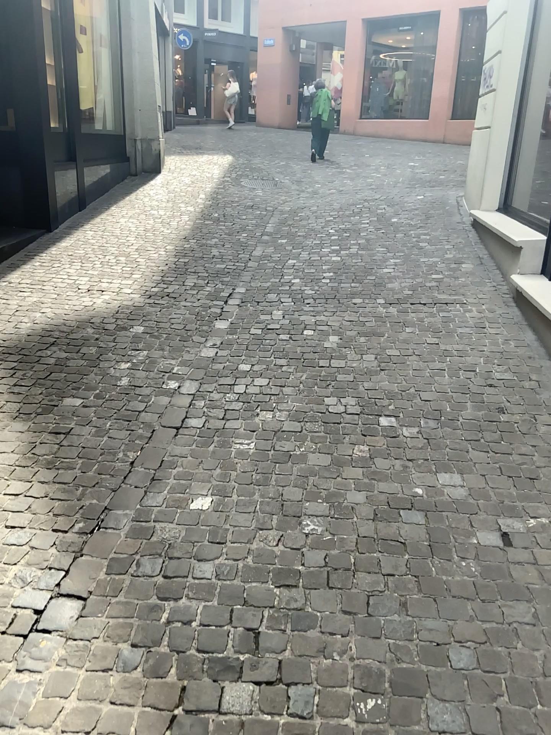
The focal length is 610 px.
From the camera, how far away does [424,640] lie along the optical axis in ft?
6.25

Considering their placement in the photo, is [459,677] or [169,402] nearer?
[459,677]

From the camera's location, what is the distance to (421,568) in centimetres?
221

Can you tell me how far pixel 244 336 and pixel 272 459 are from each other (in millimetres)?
1551

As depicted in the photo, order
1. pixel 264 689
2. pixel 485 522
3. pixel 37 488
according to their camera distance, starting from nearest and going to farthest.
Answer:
pixel 264 689, pixel 485 522, pixel 37 488

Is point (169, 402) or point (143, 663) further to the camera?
point (169, 402)

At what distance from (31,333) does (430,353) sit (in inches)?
107

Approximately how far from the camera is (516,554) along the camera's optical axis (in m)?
2.29

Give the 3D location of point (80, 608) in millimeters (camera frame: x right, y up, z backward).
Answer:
(-638, -819, -2008)

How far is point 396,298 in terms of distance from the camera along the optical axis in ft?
16.3

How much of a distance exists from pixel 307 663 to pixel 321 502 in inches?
33.0

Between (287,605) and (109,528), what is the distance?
2.63 ft

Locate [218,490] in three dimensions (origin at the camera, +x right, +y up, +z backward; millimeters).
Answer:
(-246, -575, -2674)

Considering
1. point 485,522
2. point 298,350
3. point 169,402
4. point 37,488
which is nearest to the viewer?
point 485,522

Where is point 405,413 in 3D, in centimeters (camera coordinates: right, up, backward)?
(71, -29, -333)

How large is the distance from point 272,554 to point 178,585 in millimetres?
369

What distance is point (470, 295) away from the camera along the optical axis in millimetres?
4949

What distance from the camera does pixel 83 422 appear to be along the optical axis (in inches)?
125

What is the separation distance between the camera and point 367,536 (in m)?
2.38

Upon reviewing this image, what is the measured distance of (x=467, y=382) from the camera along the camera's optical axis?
11.9ft

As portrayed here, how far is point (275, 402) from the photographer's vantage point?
3.47 m

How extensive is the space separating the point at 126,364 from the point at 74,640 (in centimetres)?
214

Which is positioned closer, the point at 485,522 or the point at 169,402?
the point at 485,522
